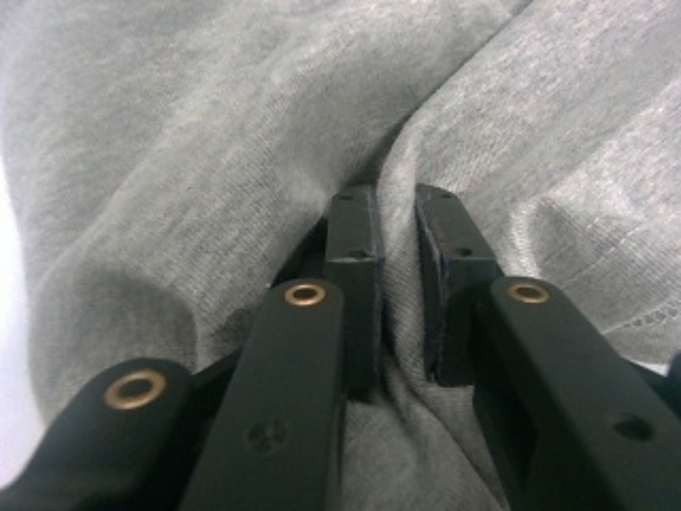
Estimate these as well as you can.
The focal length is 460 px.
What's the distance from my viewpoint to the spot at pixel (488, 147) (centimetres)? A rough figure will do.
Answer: 12 centimetres
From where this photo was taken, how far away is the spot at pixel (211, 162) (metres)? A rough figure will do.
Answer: 0.09 metres
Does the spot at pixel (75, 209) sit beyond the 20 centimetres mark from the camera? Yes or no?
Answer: no
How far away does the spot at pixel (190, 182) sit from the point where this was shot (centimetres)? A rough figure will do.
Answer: 9 centimetres
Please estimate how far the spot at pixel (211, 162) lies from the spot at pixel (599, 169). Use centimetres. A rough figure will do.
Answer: 10 centimetres
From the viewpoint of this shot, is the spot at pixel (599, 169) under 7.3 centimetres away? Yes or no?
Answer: no
